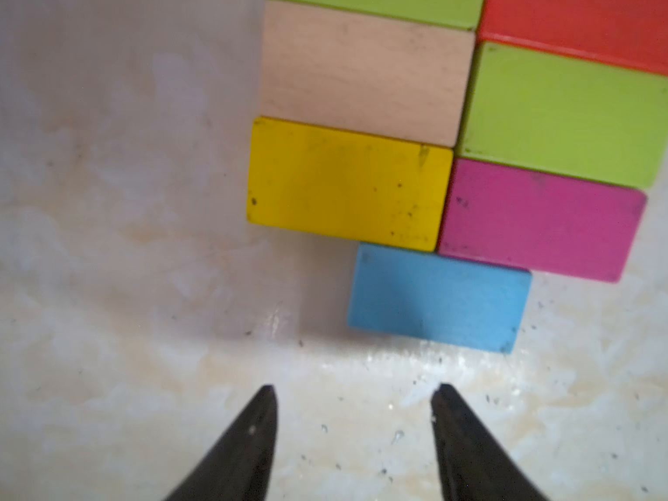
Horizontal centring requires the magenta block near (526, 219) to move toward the left.
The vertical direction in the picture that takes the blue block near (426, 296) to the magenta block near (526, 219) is up.
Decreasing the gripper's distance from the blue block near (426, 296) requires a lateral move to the right.
